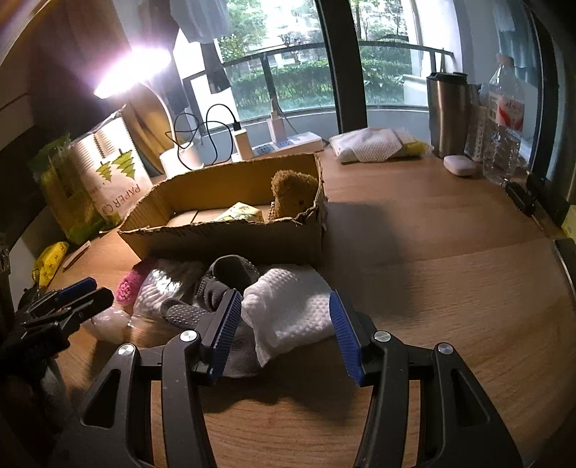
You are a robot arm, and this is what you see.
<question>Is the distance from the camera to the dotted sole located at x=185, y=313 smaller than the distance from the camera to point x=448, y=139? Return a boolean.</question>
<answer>True</answer>
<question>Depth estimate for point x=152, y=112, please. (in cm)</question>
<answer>Roughly 40.0 centimeters</answer>
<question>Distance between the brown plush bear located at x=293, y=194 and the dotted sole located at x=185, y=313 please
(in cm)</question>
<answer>Roughly 14.9 centimeters</answer>
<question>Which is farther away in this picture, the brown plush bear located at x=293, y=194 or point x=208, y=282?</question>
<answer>The brown plush bear located at x=293, y=194</answer>
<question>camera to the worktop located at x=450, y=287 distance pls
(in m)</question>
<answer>Roughly 0.160 meters</answer>
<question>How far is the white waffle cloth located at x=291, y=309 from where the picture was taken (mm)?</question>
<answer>Roughly 150 millimeters</answer>
